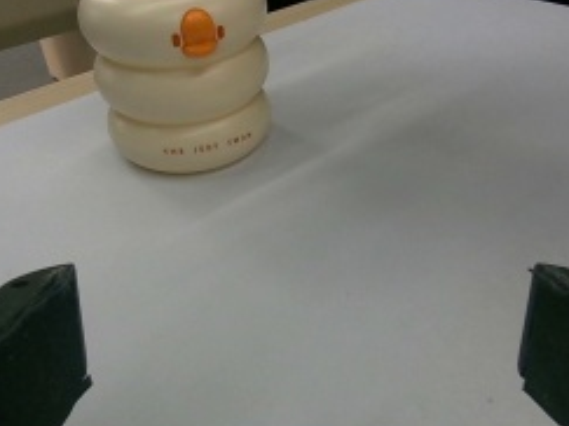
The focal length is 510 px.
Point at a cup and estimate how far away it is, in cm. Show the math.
Pixel: (181, 66)
Edges: (94, 74), (268, 66)
Size in the image = √((268 − 94)² + (74 − 66)²) = 174 px
Real size ≈ 9.7 cm
Distance = focal length × real size ÷ size in the image = 510 × 9.7 ÷ 174 = 28.4 cm
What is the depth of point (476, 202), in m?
0.280
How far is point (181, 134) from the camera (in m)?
0.286
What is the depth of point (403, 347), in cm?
21.1
